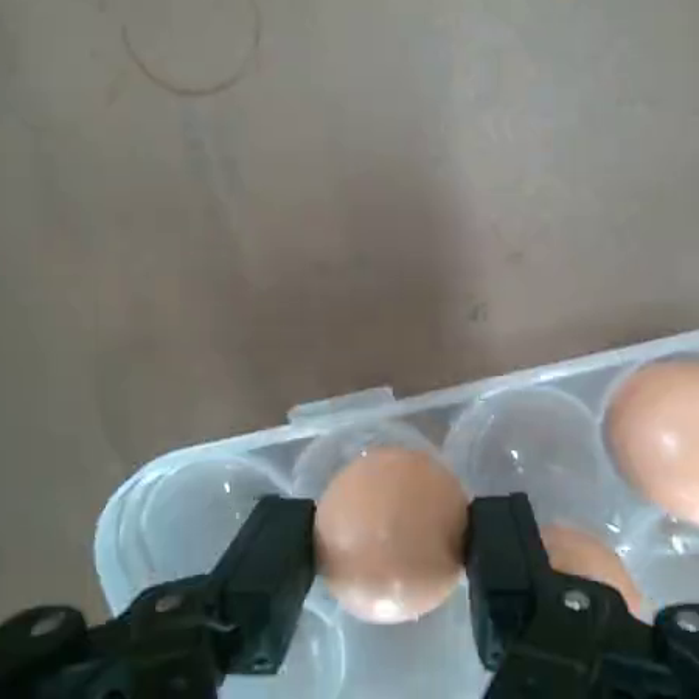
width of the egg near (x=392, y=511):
0.032 metres
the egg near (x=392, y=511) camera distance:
0.127 metres
